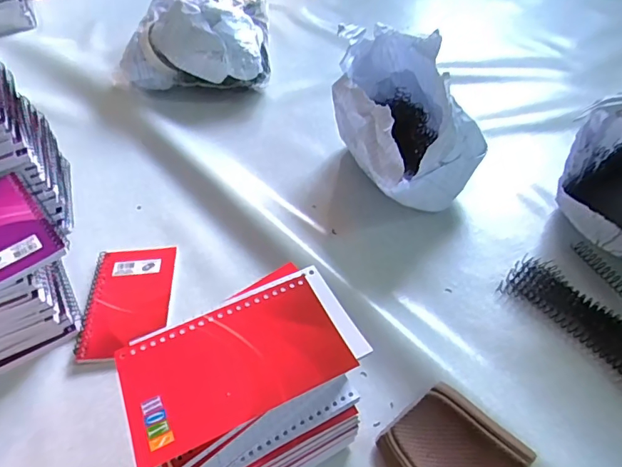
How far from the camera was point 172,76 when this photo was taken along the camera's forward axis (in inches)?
28.49

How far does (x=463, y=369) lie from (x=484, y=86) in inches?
20.76

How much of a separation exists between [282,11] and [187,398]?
2.791 feet

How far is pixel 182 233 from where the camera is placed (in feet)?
1.819

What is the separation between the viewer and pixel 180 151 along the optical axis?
26.10 inches

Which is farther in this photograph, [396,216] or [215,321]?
[396,216]

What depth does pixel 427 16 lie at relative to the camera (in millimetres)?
1143

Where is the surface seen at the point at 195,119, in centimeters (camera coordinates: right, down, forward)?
(-17.1, -16.9, 71.5)

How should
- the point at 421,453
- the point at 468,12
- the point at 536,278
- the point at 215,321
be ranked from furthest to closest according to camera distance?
the point at 468,12
the point at 536,278
the point at 421,453
the point at 215,321

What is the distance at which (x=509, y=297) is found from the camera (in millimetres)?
473

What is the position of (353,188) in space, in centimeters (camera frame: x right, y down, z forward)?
(5.2, -5.6, 59.2)

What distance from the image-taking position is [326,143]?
64.3 cm

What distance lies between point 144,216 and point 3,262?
194 mm

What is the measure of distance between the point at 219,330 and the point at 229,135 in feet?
1.426

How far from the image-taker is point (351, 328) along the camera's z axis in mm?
298

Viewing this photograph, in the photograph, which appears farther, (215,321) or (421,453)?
(421,453)

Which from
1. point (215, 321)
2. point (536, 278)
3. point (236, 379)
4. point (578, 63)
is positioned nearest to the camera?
point (236, 379)

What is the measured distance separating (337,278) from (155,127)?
381 mm

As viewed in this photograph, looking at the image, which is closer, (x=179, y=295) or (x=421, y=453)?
(x=421, y=453)

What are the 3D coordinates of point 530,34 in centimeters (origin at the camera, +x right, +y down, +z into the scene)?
(42.7, -38.7, 93.8)

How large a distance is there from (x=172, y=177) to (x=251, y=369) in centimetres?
40.4

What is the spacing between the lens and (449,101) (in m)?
0.468

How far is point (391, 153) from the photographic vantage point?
467 mm
